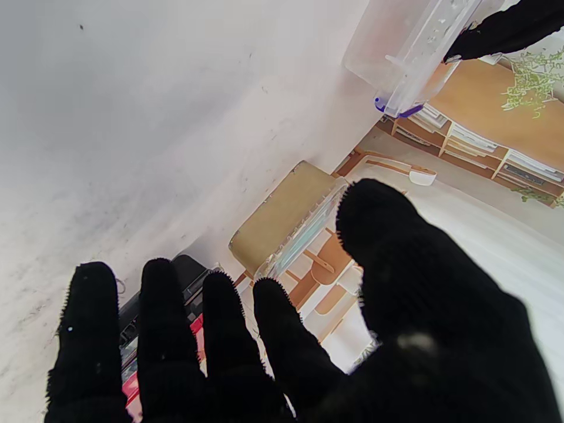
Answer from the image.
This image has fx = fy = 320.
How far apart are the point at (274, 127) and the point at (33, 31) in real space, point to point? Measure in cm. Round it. Roughly 19cm.
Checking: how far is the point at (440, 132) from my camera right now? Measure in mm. Roughly 767mm.
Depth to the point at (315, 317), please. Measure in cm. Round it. Roughly 54cm.
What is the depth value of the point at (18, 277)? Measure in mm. Roughly 148mm.
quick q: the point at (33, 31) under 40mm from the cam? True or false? False.
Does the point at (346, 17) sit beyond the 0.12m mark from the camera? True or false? True.
